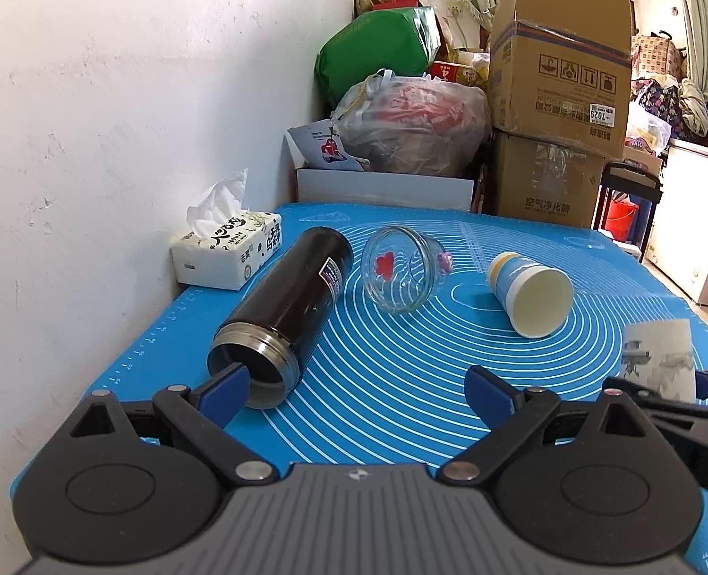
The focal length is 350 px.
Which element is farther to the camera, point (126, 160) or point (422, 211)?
point (422, 211)

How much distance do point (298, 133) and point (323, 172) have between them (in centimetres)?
9.2

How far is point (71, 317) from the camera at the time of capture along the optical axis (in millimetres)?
214

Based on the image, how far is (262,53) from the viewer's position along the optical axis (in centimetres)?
47.2

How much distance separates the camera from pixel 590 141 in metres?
0.50

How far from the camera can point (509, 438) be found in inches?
2.71

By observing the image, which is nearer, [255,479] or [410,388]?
[255,479]

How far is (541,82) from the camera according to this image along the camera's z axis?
0.48m

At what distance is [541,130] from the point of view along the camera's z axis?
521mm

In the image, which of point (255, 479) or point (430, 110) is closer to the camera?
point (255, 479)

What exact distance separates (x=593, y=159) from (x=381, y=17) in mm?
556

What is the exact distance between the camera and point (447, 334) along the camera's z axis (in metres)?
0.30

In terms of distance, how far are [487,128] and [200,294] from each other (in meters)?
0.67

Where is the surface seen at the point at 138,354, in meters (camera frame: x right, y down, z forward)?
(-0.184, 0.057, 0.256)

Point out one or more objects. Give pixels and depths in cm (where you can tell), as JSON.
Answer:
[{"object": "dark flask", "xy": [281, 316], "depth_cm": 21.7}, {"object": "paper cup", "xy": [532, 295], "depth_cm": 27.4}, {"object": "glass jar", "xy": [402, 274]}]

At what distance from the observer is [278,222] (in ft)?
1.44

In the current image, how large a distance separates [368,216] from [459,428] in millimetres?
447

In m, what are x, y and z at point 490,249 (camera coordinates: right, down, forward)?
(0.196, -0.054, 0.478)
